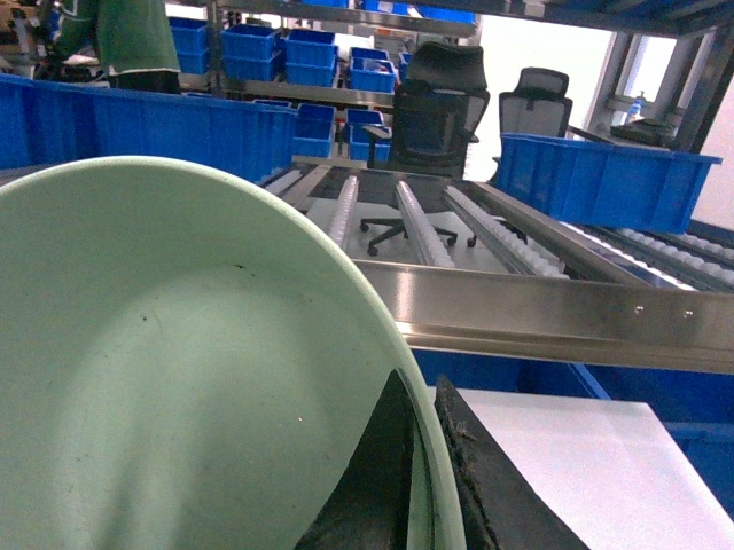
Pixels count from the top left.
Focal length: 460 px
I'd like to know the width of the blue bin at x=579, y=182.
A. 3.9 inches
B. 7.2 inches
B

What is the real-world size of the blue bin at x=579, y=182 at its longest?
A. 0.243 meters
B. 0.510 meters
B

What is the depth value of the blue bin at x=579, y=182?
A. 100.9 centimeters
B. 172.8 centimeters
A

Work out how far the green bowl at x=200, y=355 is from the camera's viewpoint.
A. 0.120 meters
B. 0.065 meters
A

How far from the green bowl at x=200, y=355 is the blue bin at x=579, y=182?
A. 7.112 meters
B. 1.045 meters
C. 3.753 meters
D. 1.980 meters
B

